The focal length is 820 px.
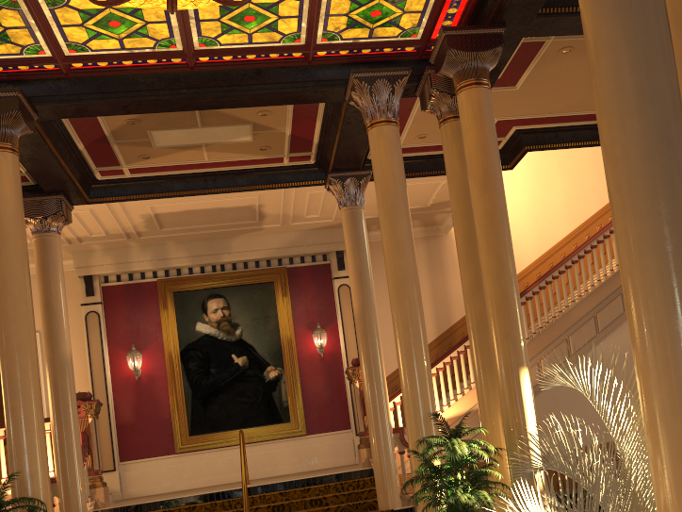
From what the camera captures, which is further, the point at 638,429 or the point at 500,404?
the point at 500,404

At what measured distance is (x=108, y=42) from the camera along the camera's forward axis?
28.6 ft

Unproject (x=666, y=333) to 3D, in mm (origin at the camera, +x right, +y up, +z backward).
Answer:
(1282, -296, -3101)

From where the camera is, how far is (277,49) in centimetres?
913

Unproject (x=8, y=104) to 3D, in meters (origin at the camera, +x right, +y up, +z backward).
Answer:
(-3.26, 1.45, -8.76)

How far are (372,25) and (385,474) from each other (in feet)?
19.8

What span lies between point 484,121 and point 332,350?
9.06m

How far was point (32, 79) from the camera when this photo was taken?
30.1 ft

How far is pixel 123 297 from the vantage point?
1663 centimetres

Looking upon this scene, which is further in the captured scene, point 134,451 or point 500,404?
point 134,451

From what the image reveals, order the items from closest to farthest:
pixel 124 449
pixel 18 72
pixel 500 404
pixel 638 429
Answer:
pixel 638 429 < pixel 500 404 < pixel 18 72 < pixel 124 449

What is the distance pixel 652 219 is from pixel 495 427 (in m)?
5.72

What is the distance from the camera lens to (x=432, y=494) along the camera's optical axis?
297 inches

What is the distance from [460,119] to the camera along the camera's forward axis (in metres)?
8.63

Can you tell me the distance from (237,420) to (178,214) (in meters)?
4.23

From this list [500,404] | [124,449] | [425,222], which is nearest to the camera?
[500,404]

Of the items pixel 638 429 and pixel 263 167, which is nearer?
pixel 638 429

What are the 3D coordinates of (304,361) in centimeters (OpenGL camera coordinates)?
(-70, -214, -1663)

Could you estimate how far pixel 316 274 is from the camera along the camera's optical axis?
1708 centimetres

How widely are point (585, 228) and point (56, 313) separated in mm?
11439

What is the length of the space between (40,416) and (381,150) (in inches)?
174

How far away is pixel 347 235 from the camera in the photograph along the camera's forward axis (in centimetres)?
1228

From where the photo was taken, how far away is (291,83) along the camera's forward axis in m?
9.49
